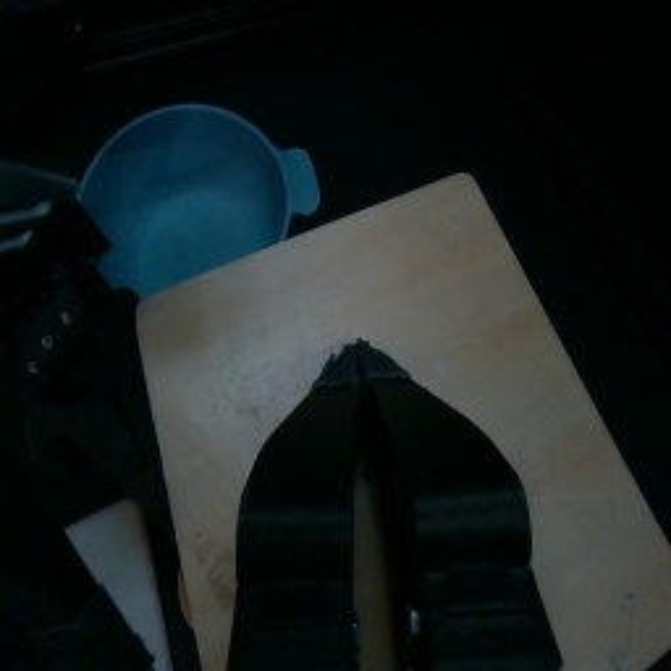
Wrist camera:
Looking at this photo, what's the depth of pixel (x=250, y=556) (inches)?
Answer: 3
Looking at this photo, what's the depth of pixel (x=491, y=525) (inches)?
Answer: 3
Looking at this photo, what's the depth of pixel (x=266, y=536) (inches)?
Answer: 3
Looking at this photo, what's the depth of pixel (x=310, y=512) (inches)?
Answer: 3
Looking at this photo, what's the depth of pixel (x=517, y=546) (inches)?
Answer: 3
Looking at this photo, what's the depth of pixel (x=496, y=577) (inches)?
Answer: 3
